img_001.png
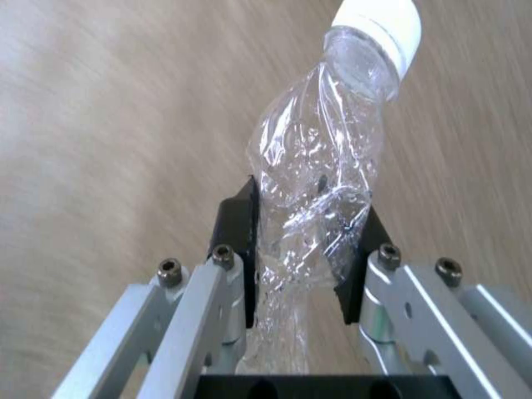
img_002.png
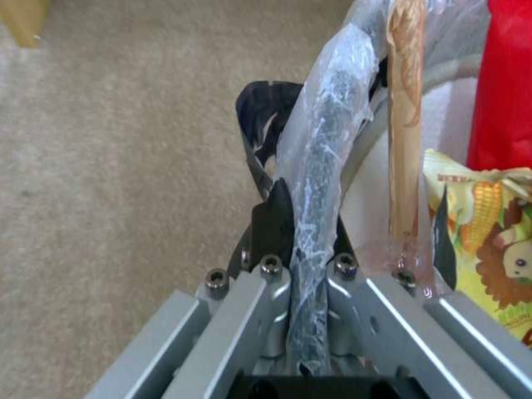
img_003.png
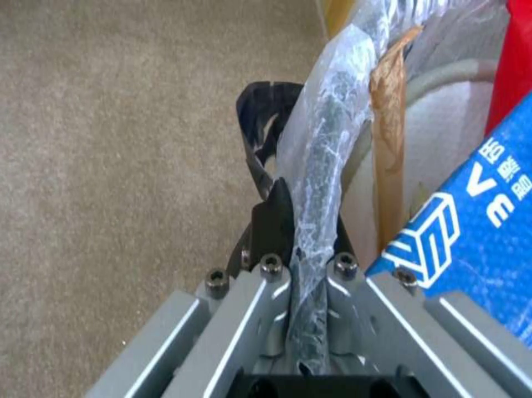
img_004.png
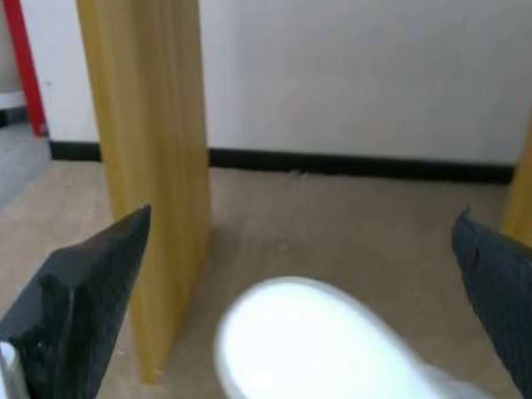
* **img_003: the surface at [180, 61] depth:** 22 in
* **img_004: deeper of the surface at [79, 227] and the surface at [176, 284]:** the surface at [79, 227]
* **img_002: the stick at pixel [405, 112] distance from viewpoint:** 5 in
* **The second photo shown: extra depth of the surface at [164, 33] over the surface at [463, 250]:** 16 in
